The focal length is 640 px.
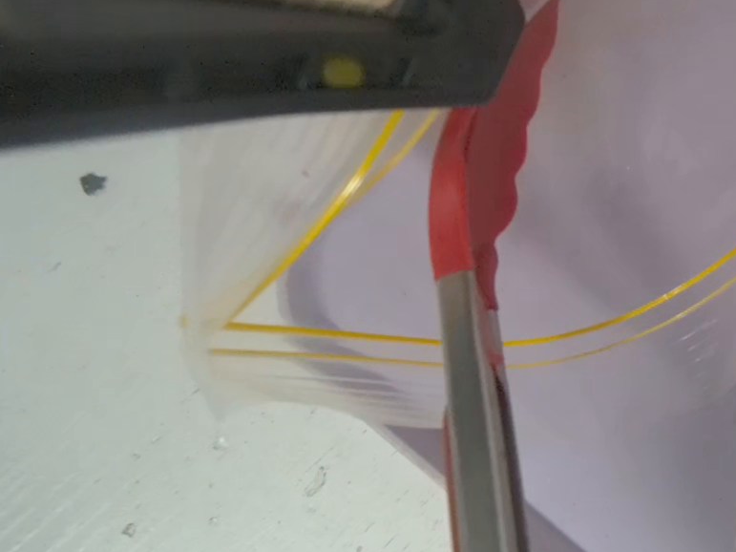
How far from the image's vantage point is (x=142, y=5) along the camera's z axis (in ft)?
0.244

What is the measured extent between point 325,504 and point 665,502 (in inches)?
4.06

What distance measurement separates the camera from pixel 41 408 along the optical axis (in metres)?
0.212

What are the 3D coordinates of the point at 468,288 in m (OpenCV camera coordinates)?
(0.016, 0.002, 0.102)

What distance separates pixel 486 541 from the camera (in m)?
0.084

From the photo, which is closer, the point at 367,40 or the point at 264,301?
the point at 367,40

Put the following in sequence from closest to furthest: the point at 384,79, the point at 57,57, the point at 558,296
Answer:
the point at 57,57
the point at 384,79
the point at 558,296

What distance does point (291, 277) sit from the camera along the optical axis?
8.29 inches

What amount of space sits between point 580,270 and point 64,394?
0.150 m

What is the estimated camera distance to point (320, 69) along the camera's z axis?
87 mm

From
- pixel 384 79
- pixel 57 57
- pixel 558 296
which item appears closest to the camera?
pixel 57 57

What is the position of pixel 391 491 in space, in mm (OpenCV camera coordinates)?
(8, 60, 196)

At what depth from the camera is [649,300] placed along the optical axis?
0.636 ft

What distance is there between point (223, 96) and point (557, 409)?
0.145 m

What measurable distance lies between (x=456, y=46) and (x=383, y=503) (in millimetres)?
137

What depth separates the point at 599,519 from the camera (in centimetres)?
18.5

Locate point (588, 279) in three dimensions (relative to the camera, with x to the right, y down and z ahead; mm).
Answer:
(71, 1, 197)

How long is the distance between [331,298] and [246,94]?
0.127m

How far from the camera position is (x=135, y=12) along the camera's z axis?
0.242 ft

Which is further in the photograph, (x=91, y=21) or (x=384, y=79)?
(x=384, y=79)

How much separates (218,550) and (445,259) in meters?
0.131

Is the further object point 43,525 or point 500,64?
point 43,525

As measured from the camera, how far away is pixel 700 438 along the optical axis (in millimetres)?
185
